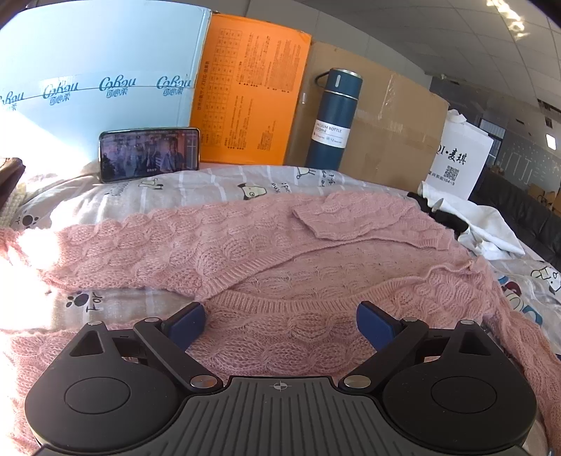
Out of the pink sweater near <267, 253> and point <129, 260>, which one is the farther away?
the pink sweater near <267, 253>
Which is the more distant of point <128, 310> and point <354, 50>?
point <354, 50>
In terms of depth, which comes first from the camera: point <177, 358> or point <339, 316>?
point <177, 358>
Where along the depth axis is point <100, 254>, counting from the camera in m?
0.164 meters
